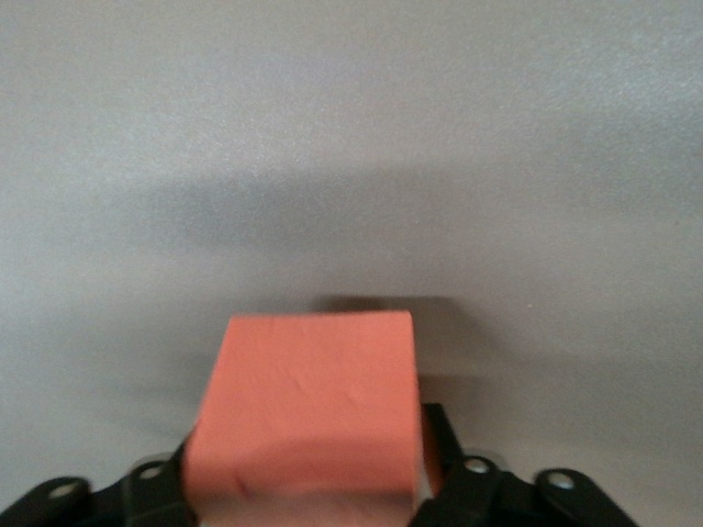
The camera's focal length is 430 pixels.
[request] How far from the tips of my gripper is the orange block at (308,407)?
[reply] It's 48 mm.
